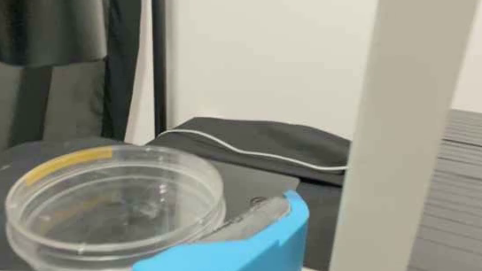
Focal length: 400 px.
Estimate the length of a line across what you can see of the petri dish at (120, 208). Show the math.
Actual span ≈ 8.9 cm
Edges: (4, 209), (225, 209)
Span in pixels = 225 - 4 = 221 px
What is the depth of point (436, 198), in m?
0.30
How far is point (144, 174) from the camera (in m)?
0.21
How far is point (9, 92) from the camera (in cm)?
79.7
